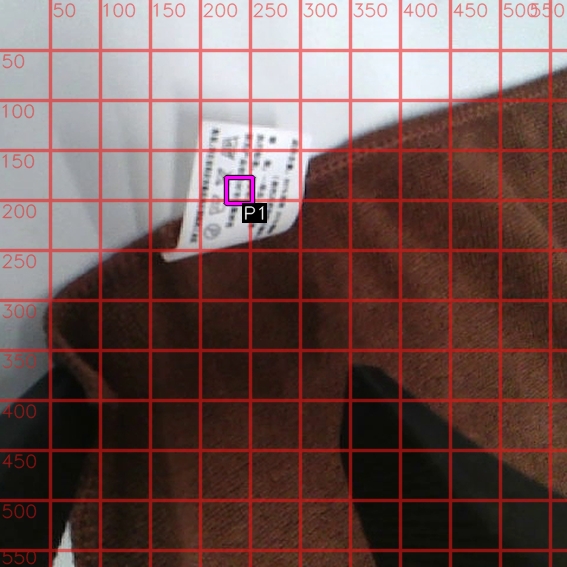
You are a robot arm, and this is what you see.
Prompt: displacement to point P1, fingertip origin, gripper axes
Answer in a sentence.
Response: The TCP reaches point P1 after a tool-frame translation of 0.006 metres right, 0.045 metres up and 0.008 metres forward.

